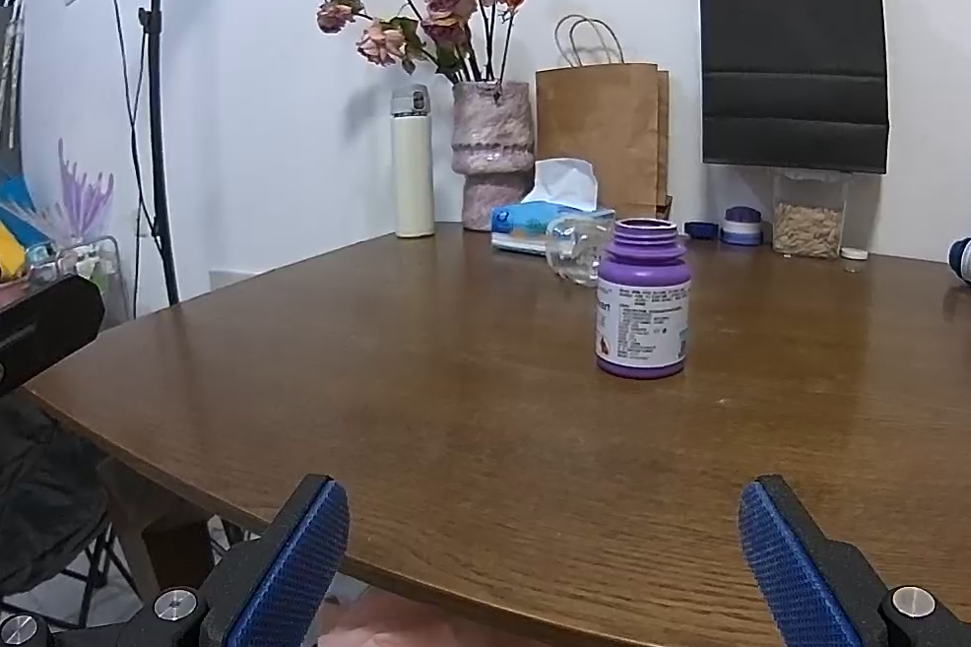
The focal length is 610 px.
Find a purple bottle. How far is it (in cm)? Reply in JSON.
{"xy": [643, 275], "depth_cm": 38.2}
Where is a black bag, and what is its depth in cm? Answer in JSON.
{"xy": [791, 8], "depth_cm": 66.9}
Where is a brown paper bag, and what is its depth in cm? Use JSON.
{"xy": [605, 115], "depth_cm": 88.1}
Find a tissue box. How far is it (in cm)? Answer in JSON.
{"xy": [517, 226], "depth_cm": 78.0}
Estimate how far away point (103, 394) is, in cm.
36.8
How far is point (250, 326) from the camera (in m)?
0.52
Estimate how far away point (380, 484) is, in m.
0.28
